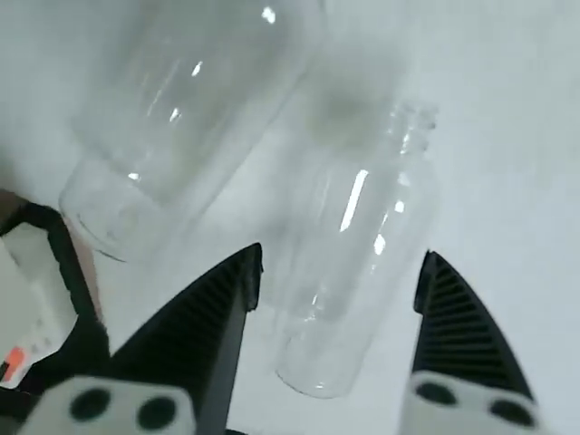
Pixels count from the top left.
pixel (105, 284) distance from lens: 20.2 centimeters.
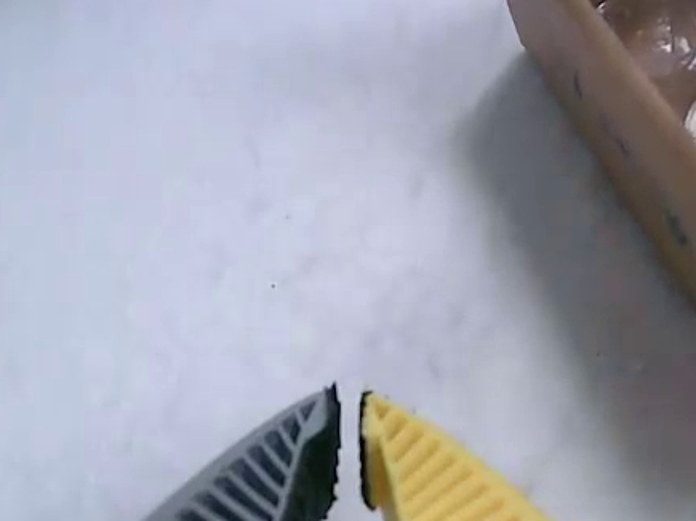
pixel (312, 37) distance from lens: 25.8 centimeters.
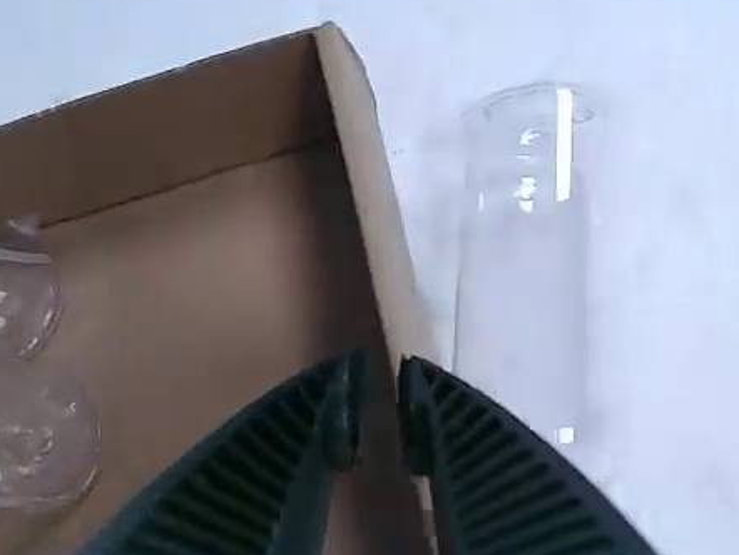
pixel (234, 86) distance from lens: 20.5 centimeters.
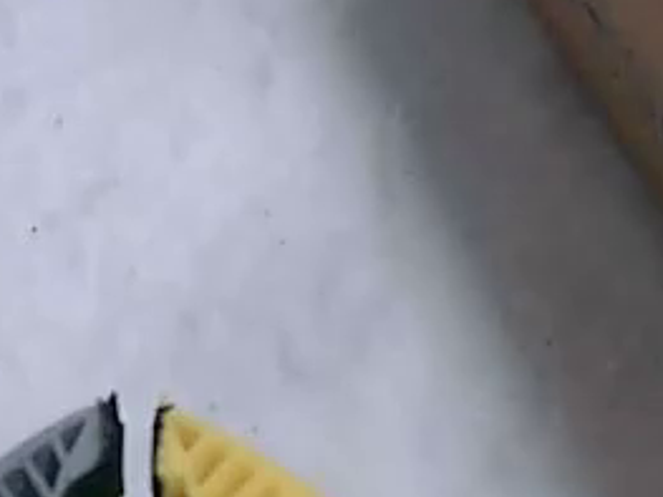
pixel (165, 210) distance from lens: 19.8 centimeters.
